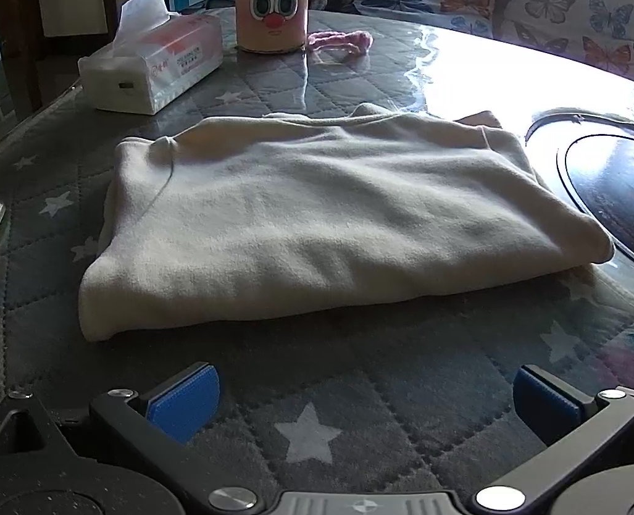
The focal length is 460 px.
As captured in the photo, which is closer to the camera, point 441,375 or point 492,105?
point 441,375

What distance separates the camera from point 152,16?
14.46 inches

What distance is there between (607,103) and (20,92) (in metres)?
2.923

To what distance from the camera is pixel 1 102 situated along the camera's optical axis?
2163 mm

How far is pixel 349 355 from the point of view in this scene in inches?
7.89

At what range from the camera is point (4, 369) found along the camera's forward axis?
18.6cm

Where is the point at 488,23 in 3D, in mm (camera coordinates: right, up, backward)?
(648, 918, -1536)

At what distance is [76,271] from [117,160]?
75mm

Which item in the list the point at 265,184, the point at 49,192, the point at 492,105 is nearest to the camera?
the point at 265,184

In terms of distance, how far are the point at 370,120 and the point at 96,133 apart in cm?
22.8

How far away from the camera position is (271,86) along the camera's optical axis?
0.408 meters

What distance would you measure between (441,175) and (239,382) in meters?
0.166

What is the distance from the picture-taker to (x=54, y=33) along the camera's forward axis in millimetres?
2458

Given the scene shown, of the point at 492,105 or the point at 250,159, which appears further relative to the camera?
the point at 492,105

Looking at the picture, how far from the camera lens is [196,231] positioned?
22.4 cm

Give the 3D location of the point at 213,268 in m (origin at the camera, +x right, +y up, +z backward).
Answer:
(-0.046, -0.005, -0.203)

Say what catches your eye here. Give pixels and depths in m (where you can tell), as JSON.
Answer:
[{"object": "pink band", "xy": [338, 40]}, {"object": "cream garment", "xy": [326, 217], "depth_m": 0.234}, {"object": "tissue box", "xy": [154, 68], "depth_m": 0.342}]

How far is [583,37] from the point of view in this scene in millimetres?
1417
